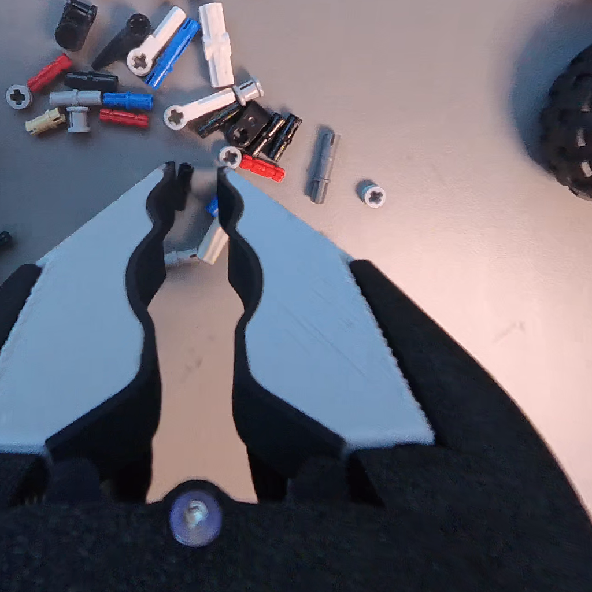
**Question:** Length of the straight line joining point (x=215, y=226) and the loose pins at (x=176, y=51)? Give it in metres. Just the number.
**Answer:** 0.058

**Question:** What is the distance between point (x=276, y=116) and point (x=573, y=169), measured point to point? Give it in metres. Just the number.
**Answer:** 0.093

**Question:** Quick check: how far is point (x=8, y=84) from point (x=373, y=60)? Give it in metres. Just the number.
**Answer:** 0.118

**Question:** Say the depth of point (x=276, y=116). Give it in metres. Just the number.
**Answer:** 0.144

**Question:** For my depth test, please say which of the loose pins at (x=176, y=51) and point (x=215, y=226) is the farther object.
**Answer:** point (x=215, y=226)

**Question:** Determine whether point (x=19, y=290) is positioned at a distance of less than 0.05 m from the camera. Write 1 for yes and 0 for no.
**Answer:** 0

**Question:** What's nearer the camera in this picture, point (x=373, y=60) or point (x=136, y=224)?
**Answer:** point (x=136, y=224)

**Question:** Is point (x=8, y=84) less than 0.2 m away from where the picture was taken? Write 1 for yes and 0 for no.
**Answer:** 1

